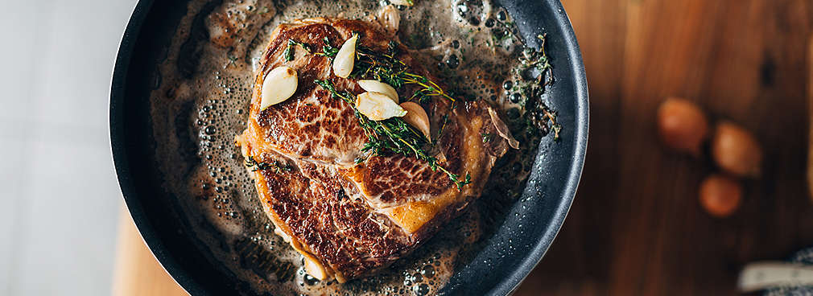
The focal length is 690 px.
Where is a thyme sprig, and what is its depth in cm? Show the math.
Position in the image: (394, 137)
Edges: (314, 81), (467, 183)
Size in pixels = sqrt((467 - 314)^2 + (183 - 81)^2) = 184 px
Actual size ≈ 10.5 cm
Distance = focal length * actual size / size in pixels = 690 * 10.5 / 184 = 39.4 cm
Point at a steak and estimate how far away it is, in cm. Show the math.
Position in the image: (346, 176)
Edges: (256, 88), (443, 223)
Size in pixels = sqrt((443 - 256)^2 + (223 - 88)^2) = 231 px
Actual size ≈ 13.7 cm
Distance = focal length * actual size / size in pixels = 690 * 13.7 / 231 = 40.9 cm
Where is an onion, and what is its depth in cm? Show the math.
Position in the image: (682, 125)
Edges: (666, 99), (699, 155)
Size in pixels = sqrt((699 - 666)^2 + (155 - 99)^2) = 65 px
Actual size ≈ 4.7 cm
Distance = focal length * actual size / size in pixels = 690 * 4.7 / 65 = 49.9 cm
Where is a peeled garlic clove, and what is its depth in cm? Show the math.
Position in the image: (378, 106)
Edges: (356, 100), (406, 113)
Size in pixels = sqrt((406 - 356)^2 + (113 - 100)^2) = 52 px
Actual size ≈ 2.9 cm
Distance = focal length * actual size / size in pixels = 690 * 2.9 / 52 = 38.5 cm
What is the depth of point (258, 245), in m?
0.443
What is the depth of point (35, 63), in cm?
56.5
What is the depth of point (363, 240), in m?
0.410
